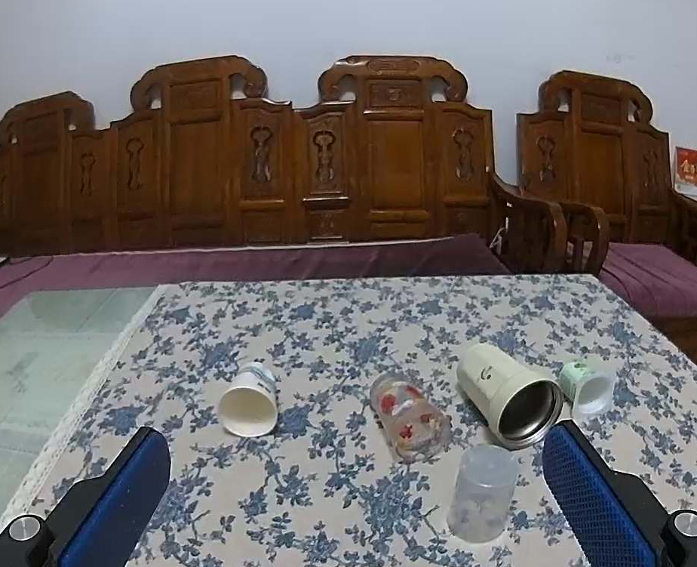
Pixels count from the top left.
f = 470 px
distance camera the surface at (340, 546)
Reply in plain English.
Roughly 1.3 feet.

Would the surface at (594, 18) be more than 8.3 feet from the camera in this shot?
Nope.

Which one is more in the foreground, the surface at (514, 514) or the surface at (12, 65)? Reply in plain English.
The surface at (514, 514) sits closer.

The surface at (287, 146) or the surface at (680, 485): which one is nearer the camera? Reply in plain English.
The surface at (680, 485) is in front.

i need the depth for the surface at (30, 58)
Reply in plain English.
Somewhere near 4.7 feet.

